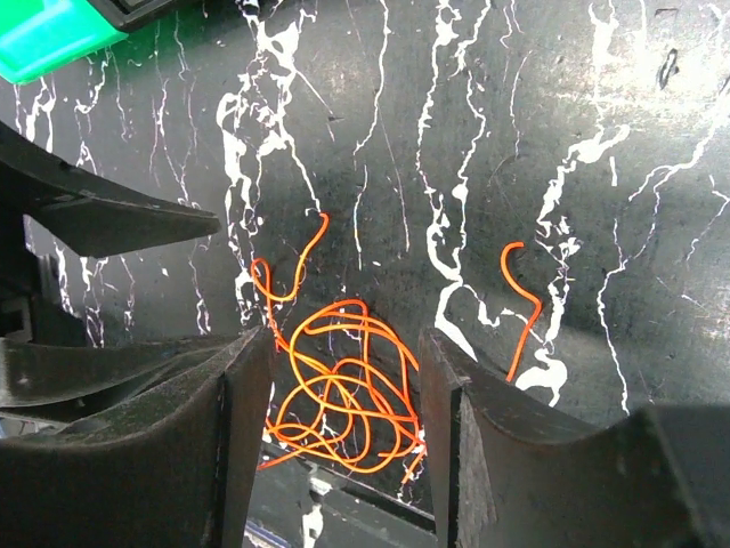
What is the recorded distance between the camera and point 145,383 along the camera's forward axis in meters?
0.223

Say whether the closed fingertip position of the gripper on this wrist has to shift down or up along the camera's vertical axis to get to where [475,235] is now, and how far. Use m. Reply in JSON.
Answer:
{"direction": "up", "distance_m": 0.037}

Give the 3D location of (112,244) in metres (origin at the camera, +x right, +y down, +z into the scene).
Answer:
(-0.134, -0.015, 0.263)

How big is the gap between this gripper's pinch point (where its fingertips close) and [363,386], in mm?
134

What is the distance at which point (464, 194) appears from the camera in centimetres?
22.6

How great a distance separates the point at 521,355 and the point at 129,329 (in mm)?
295

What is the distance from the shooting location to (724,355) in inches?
7.32

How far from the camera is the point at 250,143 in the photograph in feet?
0.931

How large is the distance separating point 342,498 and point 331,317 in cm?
11.7

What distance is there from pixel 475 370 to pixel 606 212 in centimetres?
12.7

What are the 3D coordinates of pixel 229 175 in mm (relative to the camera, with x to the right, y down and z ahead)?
(-80, -59, 296)

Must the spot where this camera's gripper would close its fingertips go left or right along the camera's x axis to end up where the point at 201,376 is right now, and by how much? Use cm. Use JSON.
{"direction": "left", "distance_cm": 2.7}

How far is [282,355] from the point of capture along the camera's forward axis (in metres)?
0.303

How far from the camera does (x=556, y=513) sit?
0.168 feet

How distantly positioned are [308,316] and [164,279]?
0.125m

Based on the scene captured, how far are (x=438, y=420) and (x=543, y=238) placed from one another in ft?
0.429

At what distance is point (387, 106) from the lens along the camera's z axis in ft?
0.777

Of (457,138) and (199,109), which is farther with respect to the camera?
(199,109)

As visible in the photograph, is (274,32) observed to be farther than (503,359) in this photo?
Yes

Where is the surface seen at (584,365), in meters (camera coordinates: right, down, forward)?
(0.096, 0.040, 0.213)

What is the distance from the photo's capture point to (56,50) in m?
0.300

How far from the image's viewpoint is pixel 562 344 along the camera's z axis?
21.6 cm

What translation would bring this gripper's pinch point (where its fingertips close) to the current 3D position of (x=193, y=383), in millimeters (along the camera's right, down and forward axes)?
(-27, 2, -52)

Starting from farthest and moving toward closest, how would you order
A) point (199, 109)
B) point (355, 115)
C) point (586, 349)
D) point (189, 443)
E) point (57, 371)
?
point (199, 109) → point (355, 115) → point (586, 349) → point (57, 371) → point (189, 443)

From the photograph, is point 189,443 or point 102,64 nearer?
point 189,443

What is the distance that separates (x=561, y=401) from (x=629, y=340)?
4.1 centimetres

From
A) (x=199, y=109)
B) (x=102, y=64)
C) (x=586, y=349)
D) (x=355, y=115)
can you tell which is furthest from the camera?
(x=102, y=64)
